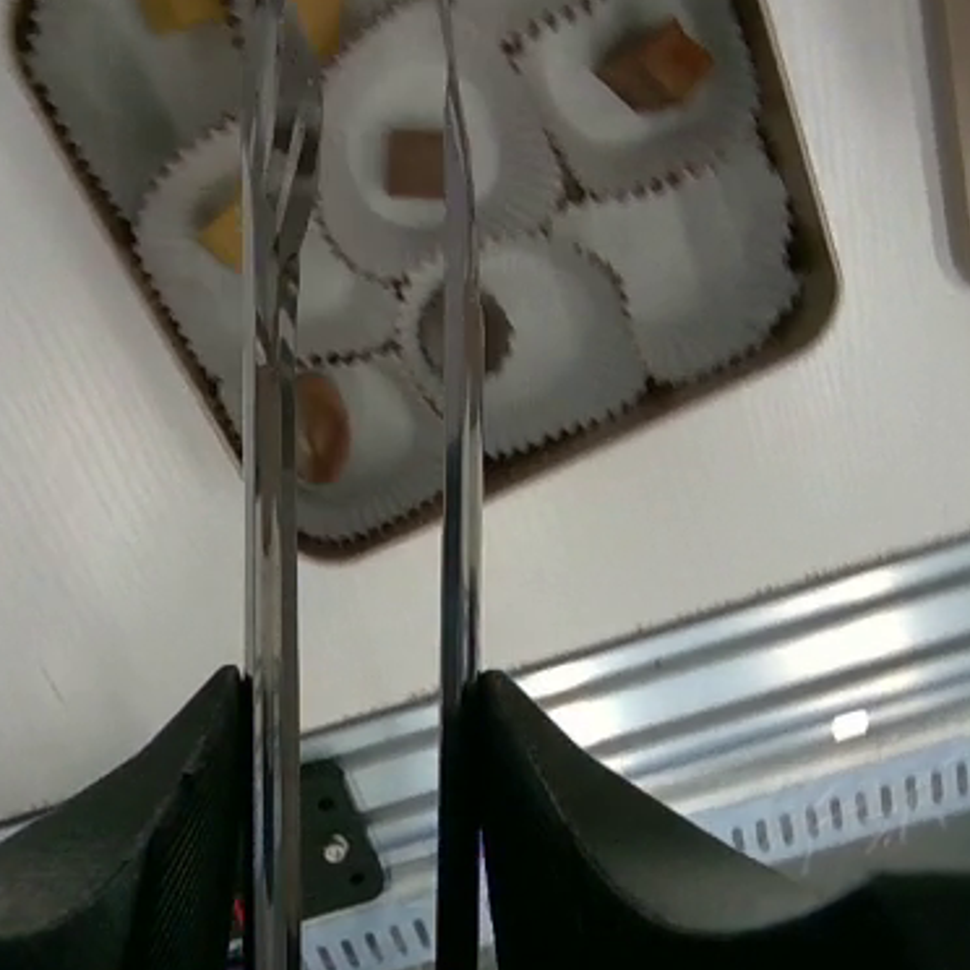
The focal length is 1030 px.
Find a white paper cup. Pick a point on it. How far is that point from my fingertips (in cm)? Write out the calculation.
Where the fingertips would meet: at (360, 697), depth ≈ 14.9 cm
White paper cup: at (697, 251), depth ≈ 33.1 cm
Forward = object depth - fingertip depth = 33.1 - 14.9 = 18.2 cm
Right of the fingertips ≈ 10.5 cm
Down from the fingertips ≈ -12.2 cm
Total distance = √(forward² + right² + down²) = √(18.2² + 10.5² + (-12.2)²) = 24.3 cm
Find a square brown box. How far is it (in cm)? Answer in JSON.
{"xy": [812, 259], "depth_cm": 30.5}
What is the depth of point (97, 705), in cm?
40.2
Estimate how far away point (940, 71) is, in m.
0.32
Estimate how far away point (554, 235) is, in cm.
31.4
